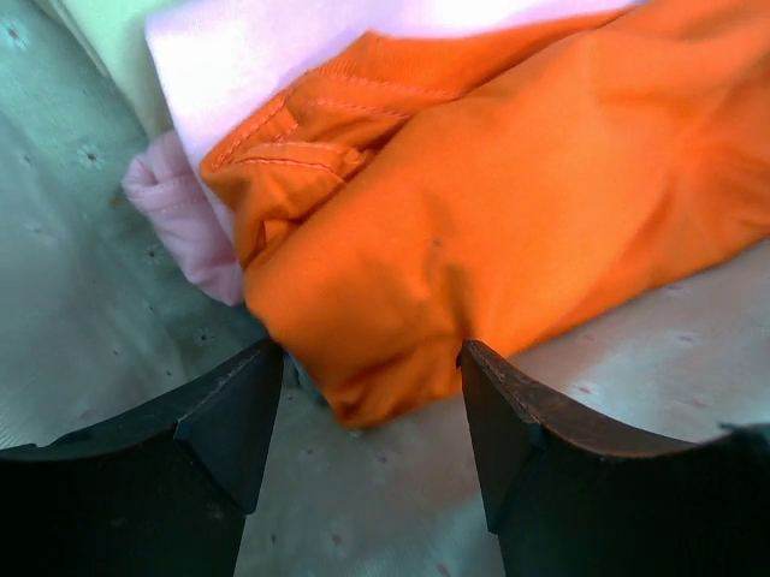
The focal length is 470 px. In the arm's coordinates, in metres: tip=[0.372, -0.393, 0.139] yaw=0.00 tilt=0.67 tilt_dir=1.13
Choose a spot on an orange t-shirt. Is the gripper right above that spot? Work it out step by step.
Orange t-shirt: pixel (493, 186)
Where the gripper would land: (370, 346)
Error right in the image: about 0.034 m
Error up in the image: about 0.049 m
Image right, in the arm's axes = (cos(yaw), sin(yaw)) = (cos(0.00), sin(0.00)) = (1.000, 0.000)
Image up, in the arm's axes = (-sin(yaw), cos(yaw)) = (0.000, 1.000)
Move = error right * image right + error up * image up = 0.034 * (1.000, 0.000) + 0.049 * (0.000, 1.000) = (0.034, 0.049) m
New position = tip + move = (0.372, -0.393) + (0.034, 0.049) = (0.406, -0.344) m
Distance to move = sqrt(0.034^2 + 0.049^2) = 0.060 m
Lined up (within 0.02 m)? 0.060 >= 0.02, so no
